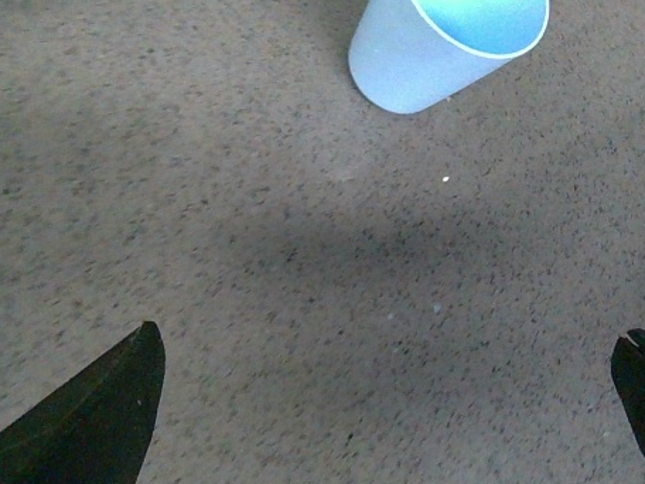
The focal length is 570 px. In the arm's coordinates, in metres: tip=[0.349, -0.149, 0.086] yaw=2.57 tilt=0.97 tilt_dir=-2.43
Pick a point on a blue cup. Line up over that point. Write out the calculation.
Blue cup: pixel (457, 6)
Spot straight below the gripper: (205, 406)
Error right in the picture ~ 0.100 m
Error up in the picture ~ 0.198 m
Picture right, in the arm's axes = (cos(yaw), sin(yaw)) = (cos(2.57), sin(2.57)) = (-0.841, 0.541)
Picture up, in the arm's axes = (-sin(yaw), cos(yaw)) = (-0.541, -0.841)
Move = error right * picture right + error up * picture up = 0.100 * (-0.841, 0.541) + 0.198 * (-0.541, -0.841) = (-0.191, -0.112) m
Target = tip + move = (0.349, -0.149) + (-0.191, -0.112) = (0.158, -0.261) m
Length of the move = sqrt((-0.191)**2 + (-0.112)**2) = 0.221 m
Already lined up (within 0.02 m)? 0.221 >= 0.02, so no
